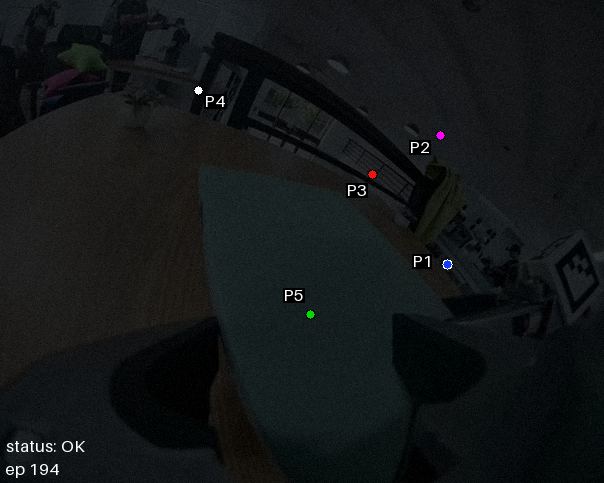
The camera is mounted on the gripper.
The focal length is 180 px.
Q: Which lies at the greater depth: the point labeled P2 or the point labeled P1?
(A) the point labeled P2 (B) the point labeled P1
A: A
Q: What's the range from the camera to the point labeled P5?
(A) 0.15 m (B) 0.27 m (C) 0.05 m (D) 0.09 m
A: D
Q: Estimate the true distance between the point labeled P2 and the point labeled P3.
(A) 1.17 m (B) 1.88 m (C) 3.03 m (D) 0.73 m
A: C
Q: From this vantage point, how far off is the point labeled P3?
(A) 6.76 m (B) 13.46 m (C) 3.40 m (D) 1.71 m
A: A
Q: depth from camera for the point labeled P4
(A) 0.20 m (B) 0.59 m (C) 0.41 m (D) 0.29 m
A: C
